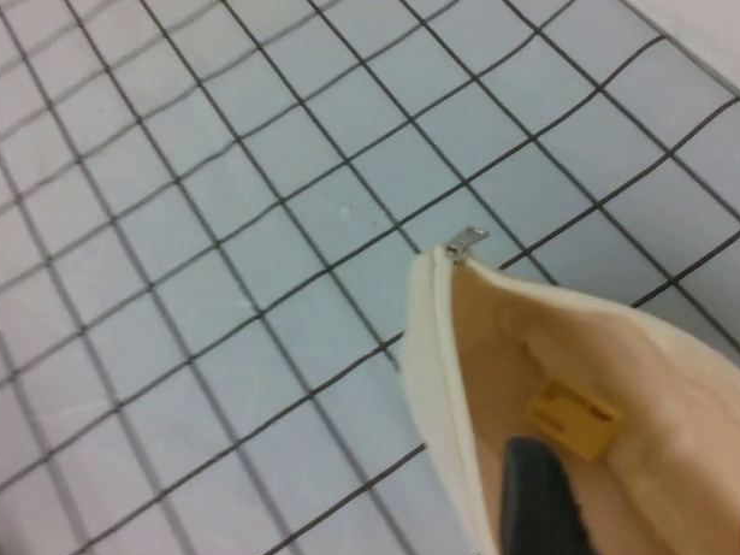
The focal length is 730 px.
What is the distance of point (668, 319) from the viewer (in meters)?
0.328

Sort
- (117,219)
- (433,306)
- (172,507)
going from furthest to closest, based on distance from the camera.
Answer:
1. (117,219)
2. (172,507)
3. (433,306)

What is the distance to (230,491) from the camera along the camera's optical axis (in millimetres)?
330

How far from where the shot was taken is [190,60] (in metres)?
0.450

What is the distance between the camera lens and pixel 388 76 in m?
0.416

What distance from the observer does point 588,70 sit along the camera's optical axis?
0.396 meters

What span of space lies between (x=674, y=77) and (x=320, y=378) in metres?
0.240

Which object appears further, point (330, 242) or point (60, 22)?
point (60, 22)

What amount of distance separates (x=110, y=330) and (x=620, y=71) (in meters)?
0.299

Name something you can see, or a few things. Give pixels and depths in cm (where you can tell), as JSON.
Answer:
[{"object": "yellow eraser", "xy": [572, 417], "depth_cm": 29.7}, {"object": "pencil case", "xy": [445, 389]}]

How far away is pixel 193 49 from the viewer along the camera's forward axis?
45.2cm

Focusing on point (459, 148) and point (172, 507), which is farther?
point (459, 148)

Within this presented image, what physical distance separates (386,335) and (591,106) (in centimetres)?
16.3

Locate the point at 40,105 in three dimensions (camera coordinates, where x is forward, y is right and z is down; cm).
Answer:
(46.6, -20.8, -10.8)

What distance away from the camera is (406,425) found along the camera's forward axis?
325 millimetres

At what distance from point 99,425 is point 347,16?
0.270 metres

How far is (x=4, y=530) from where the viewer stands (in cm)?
33.7

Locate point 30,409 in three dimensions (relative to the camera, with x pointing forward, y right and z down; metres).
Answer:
(0.364, -0.169, 0.066)
